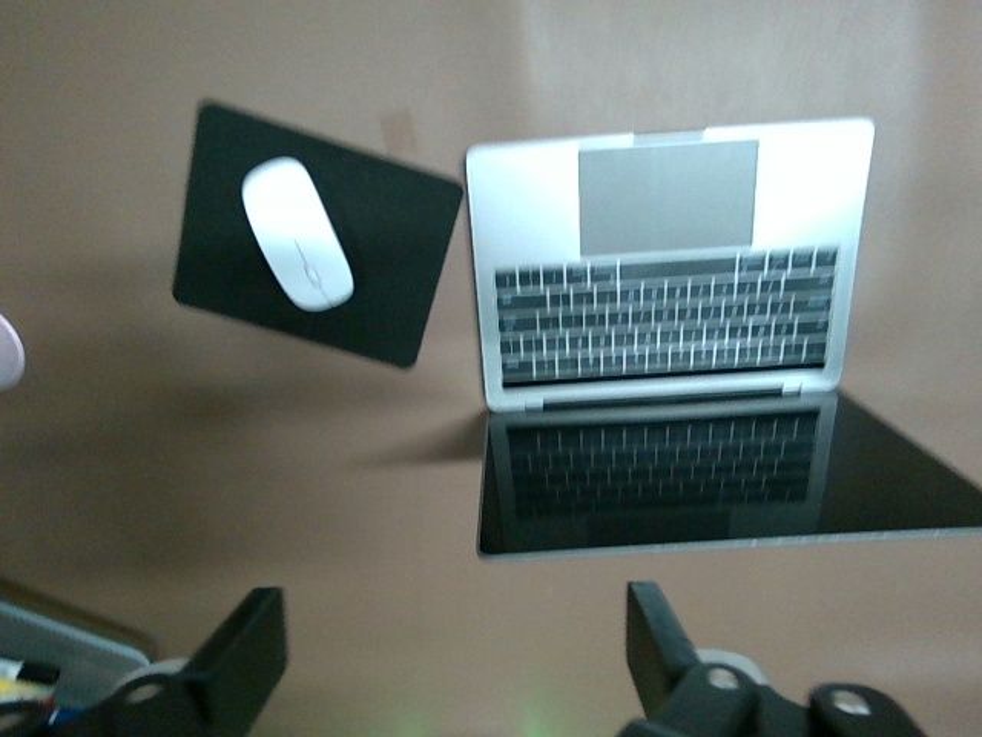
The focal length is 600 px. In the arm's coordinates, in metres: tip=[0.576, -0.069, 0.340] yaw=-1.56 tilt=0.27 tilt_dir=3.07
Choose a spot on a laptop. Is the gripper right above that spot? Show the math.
Laptop: at (663, 267)
Where the gripper would land: (490, 305)
Gap right in the image: about 0.137 m
Gap up in the image: about 0.029 m
Image right, in the arm's axes = (cos(yaw), sin(yaw)) = (cos(-1.56), sin(-1.56)) = (0.011, -1.000)
Image up, in the arm's axes = (-sin(yaw), cos(yaw)) = (1.000, 0.011)
Move = gap right * image right + gap up * image up = 0.137 * (0.011, -1.000) + 0.029 * (1.000, 0.011) = (0.031, -0.137) m
New position = tip + move = (0.576, -0.069) + (0.031, -0.137) = (0.607, -0.206) m
Distance to move = sqrt(0.031^2 + (-0.137)^2) = 0.140 m
Lined up (within 0.02 m)? 0.140 >= 0.02, so no
